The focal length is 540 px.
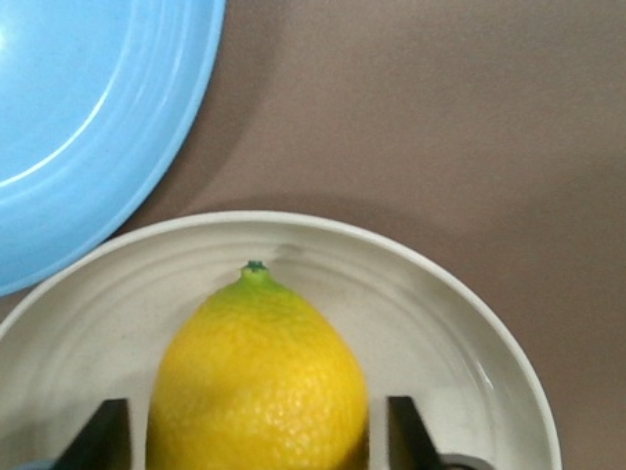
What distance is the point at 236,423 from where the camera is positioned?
132mm

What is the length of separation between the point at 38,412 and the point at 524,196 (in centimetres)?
18.3

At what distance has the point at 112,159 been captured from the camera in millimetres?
157

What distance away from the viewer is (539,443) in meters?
0.18

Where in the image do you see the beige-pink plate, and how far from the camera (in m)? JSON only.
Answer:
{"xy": [458, 340], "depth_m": 0.183}

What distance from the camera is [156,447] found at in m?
0.14

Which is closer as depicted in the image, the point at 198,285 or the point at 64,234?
the point at 64,234

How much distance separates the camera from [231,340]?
14.5 cm

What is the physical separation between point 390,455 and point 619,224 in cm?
10.7

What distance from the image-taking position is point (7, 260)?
6.29 inches

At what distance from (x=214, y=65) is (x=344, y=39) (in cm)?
4.1

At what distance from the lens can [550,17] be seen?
16.1 centimetres

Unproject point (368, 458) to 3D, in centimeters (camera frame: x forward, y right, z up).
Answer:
(15.5, 1.6, -6.4)

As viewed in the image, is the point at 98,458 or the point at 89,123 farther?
the point at 89,123

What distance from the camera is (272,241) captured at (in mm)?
171

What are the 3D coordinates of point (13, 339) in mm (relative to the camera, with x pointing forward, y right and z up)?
(169, -97, -34)
